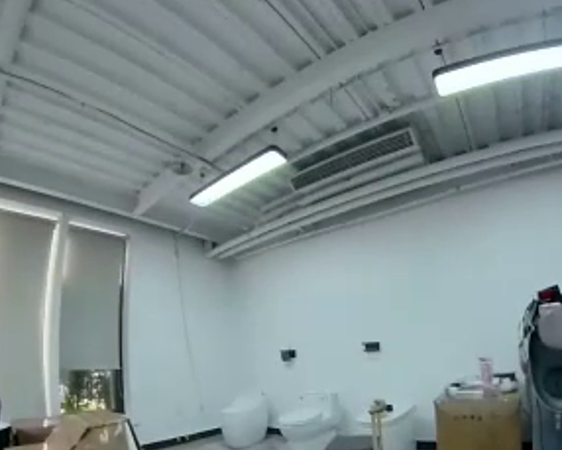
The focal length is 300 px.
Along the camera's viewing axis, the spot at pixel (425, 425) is 216 cm out.
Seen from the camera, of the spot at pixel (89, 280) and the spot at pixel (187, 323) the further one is the spot at pixel (187, 323).
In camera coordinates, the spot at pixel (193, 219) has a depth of 419 cm.
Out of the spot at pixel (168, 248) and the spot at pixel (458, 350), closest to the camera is the spot at pixel (458, 350).
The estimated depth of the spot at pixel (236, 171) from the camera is 276 cm.
